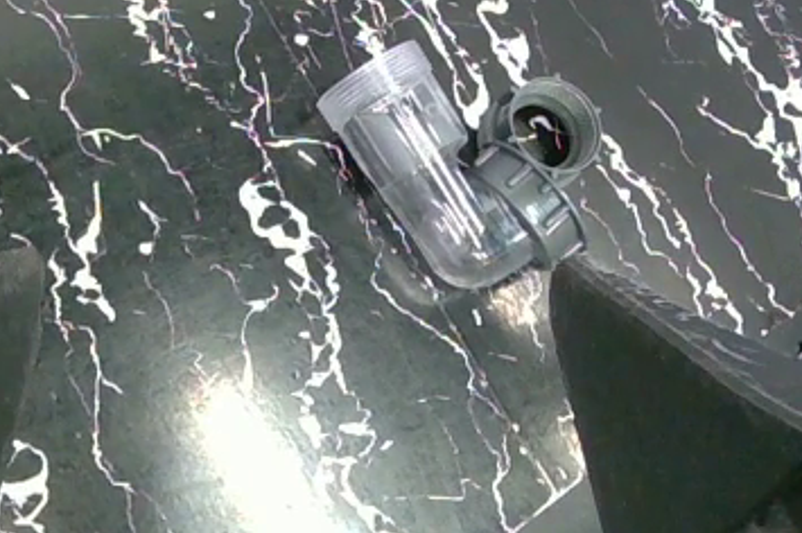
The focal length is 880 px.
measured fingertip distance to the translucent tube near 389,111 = 10.3 in
